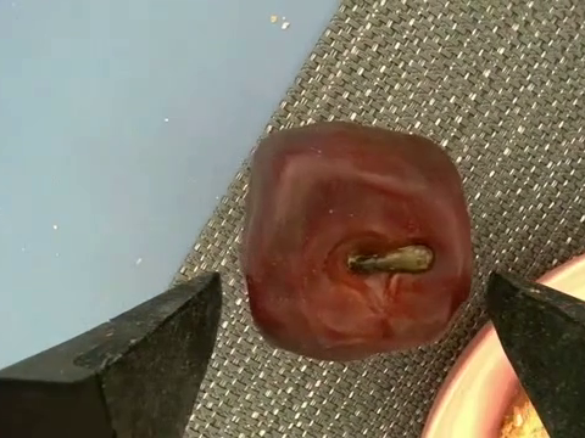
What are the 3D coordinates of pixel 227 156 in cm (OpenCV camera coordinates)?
(-2.2, -2.2, 14.0)

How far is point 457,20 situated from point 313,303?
0.387 feet

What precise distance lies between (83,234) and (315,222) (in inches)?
3.79

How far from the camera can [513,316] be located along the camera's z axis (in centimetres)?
9.4

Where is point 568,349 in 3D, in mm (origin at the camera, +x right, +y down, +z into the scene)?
(57, 27, 75)

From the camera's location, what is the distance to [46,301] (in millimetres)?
143

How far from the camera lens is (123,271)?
0.142 metres

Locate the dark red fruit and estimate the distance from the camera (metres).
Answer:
[355, 243], 0.085 metres

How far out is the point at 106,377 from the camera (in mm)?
60

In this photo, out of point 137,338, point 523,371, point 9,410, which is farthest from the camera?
point 523,371

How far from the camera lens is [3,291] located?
5.63 inches

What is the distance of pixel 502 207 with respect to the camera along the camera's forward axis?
140mm

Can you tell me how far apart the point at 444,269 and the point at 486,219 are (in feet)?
0.220

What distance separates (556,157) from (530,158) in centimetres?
1.0

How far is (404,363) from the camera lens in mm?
146

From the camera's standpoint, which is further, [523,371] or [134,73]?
[134,73]

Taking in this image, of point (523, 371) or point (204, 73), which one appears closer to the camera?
point (523, 371)

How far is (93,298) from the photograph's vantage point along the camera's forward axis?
0.143 meters
